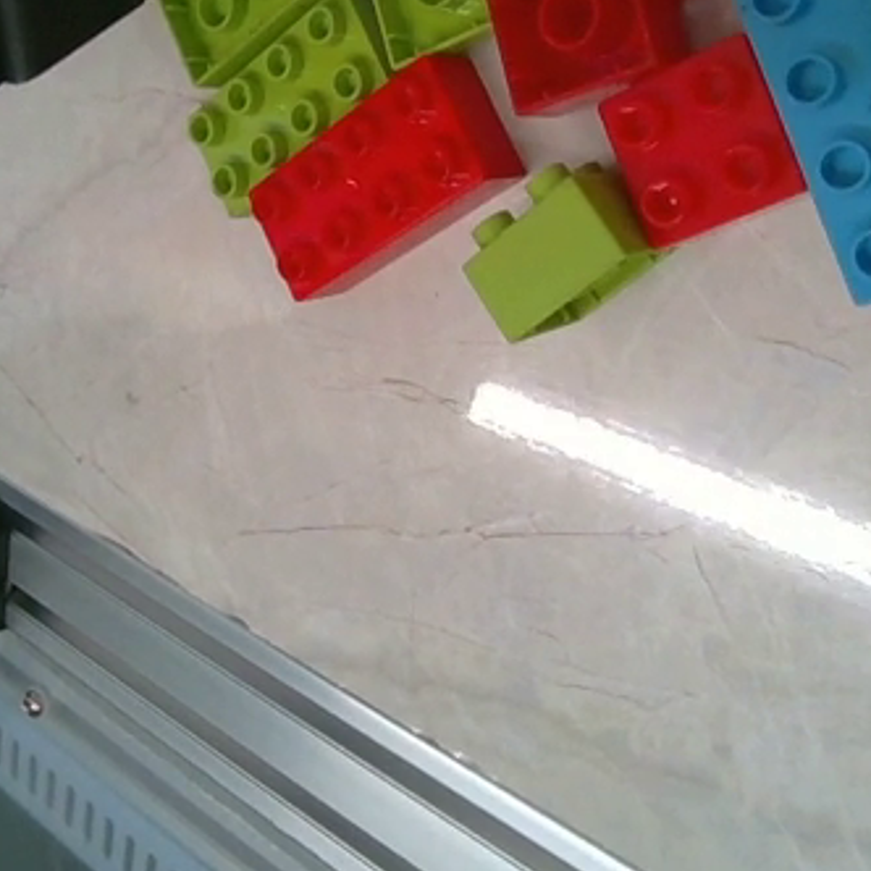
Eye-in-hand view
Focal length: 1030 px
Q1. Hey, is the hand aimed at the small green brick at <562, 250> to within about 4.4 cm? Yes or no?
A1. yes

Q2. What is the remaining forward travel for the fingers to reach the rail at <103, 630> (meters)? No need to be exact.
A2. 0.20 m

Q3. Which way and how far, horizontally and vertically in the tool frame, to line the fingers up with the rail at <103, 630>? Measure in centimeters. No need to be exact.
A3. 11 cm to the left / 19 cm down

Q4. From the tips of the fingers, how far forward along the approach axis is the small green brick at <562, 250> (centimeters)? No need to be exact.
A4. 11 cm

